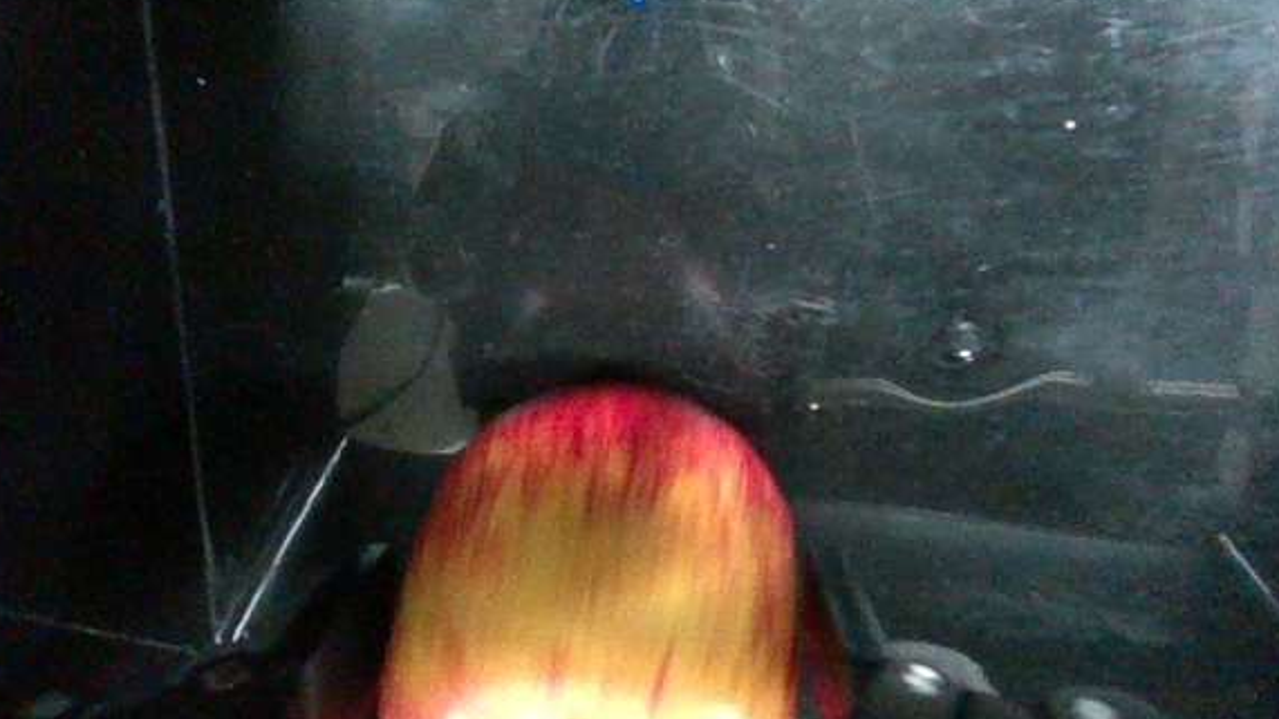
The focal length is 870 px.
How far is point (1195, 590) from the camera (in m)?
0.188
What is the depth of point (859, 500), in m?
0.181
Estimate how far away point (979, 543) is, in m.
0.184
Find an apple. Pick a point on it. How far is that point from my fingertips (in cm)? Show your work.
Where the fingertips would meet: pixel (597, 608), depth ≈ 16.4 cm
Apple: pixel (592, 650), depth ≈ 11.6 cm
Ahead = object depth − fingertip depth = 11.6 − 16.4 = -4.8 cm
Right of the fingertips ≈ 0.2 cm
Down from the fingertips ≈ -1.3 cm
Distance = √(ahead² + right² + down²) = √((-4.8)² + 0.2² + (-1.3)²) = 5.0 cm
